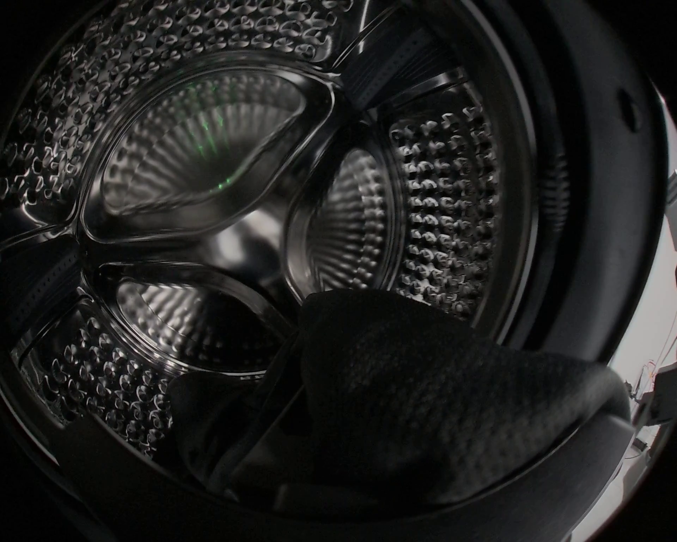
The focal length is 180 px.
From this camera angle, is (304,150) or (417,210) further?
(417,210)

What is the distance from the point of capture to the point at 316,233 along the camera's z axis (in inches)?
9.54

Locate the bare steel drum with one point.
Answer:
[211,140]

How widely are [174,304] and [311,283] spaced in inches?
7.60

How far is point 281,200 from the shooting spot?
200mm

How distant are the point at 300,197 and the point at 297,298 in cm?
13.1

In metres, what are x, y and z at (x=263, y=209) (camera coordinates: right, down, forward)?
(-0.085, -0.070, 0.194)

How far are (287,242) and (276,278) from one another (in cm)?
4.8

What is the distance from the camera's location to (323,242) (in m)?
0.26

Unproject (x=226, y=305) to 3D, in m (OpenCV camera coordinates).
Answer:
(-0.148, 0.046, 0.218)

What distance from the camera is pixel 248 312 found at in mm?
228

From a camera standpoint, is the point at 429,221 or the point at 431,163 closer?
the point at 431,163

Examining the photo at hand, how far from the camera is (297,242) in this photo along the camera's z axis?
22.5 cm

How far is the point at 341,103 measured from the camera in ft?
0.67

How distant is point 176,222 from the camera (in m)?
0.16

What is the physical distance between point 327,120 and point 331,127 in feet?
0.04

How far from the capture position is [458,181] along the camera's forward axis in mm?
200
